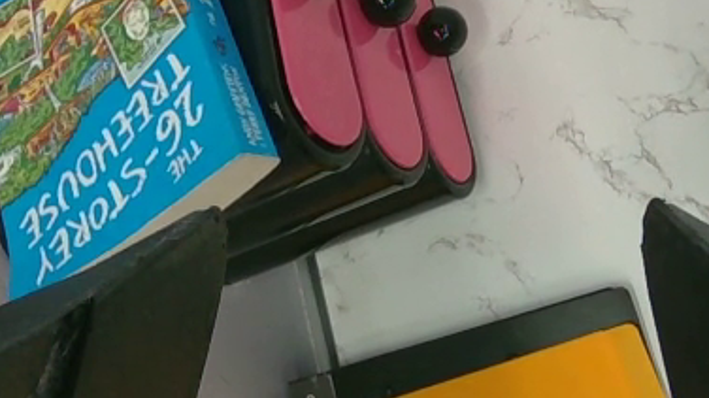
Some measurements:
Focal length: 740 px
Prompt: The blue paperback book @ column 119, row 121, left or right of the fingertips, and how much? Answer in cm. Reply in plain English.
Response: With respect to the gripper tips, the lateral displacement of the blue paperback book @ column 119, row 121 is 12.9 centimeters left.

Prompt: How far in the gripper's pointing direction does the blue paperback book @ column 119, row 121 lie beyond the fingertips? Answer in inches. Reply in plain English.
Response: Measured along the approach axis, the fingertips are short of the blue paperback book @ column 119, row 121 by 4.6 inches.

